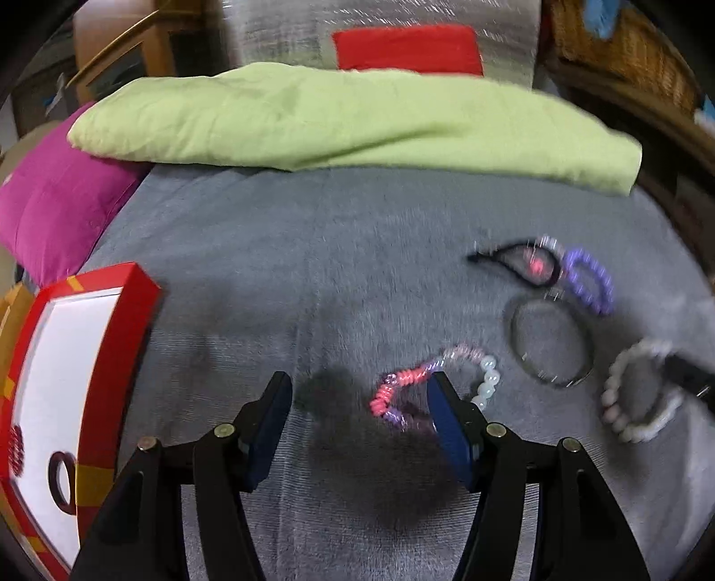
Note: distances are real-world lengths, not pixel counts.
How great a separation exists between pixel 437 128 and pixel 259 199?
0.206 m

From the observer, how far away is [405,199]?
223 millimetres

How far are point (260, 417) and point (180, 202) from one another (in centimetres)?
29.0

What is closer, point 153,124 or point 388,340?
point 388,340

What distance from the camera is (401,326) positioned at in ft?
0.486

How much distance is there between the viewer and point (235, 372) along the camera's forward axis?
0.138 meters

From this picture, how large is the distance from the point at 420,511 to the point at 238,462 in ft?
0.257

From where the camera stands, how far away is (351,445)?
113 mm

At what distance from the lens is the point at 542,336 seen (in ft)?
0.442

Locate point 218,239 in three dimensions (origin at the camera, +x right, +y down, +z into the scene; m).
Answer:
(-0.117, -0.057, 0.208)

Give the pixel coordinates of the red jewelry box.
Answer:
[112, 358]

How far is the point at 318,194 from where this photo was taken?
0.236m

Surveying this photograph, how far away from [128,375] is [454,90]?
45.0 cm

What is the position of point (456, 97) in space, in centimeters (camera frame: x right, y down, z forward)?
(12.8, -26.8, 25.9)

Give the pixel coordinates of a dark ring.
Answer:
(60, 483)

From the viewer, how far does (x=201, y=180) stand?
0.278m

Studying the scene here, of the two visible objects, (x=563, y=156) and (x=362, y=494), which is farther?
(x=563, y=156)

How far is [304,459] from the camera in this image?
0.358 ft

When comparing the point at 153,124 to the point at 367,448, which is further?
the point at 153,124
